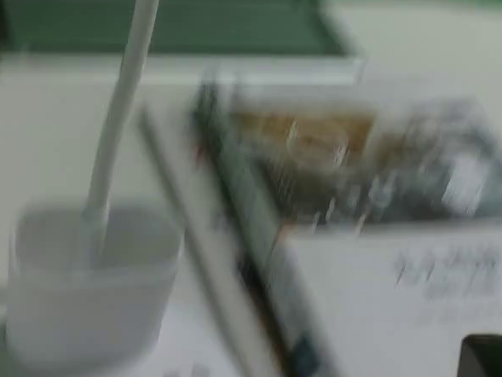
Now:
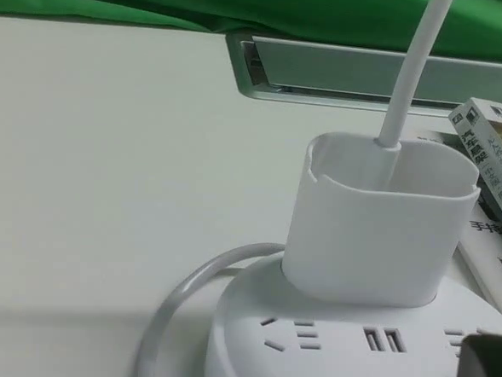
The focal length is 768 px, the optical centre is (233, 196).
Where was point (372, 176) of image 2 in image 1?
[79, 250]
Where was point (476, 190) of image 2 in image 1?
[178, 257]
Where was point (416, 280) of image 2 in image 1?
[132, 339]
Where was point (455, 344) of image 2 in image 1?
out of view
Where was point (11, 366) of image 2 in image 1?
out of view
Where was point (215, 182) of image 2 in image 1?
out of view
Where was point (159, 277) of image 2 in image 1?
out of view
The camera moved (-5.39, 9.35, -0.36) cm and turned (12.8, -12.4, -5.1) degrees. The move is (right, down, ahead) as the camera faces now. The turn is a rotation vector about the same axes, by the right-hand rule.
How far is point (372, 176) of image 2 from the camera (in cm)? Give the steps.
Match in image 1: (79, 250)
Lens distortion: small
Without the rotation = (79, 250) rotated by (-12.8, 12.4, 5.1) degrees = (233, 419)
Shift in y = 419 - 176 = 243 px
Pixels from centre = 419 - 196 = 223 px
Depth = (focal length * move down - pixels from centre * move ahead) / shift = (768 * 9.35 - 223 * (-0.36)) / 243 = (7180.8 - (-80.28)) / 243 = 7261.08 / 243 = 29.9 cm
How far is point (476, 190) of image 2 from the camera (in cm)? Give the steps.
Match in image 1: (178, 257)
Lens distortion: small
Without the rotation = (178, 257) rotated by (-12.8, 12.4, 5.1) degrees = (333, 440)
Shift in y = 440 - 190 = 250 px
Pixels from centre = 440 - 196 = 244 px
Depth = (focal length * move down - pixels from centre * move ahead) / shift = (768 * 9.35 - 244 * (-0.36)) / 250 = (7180.8 - (-87.84)) / 250 = 7268.64 / 250 = 29.1 cm
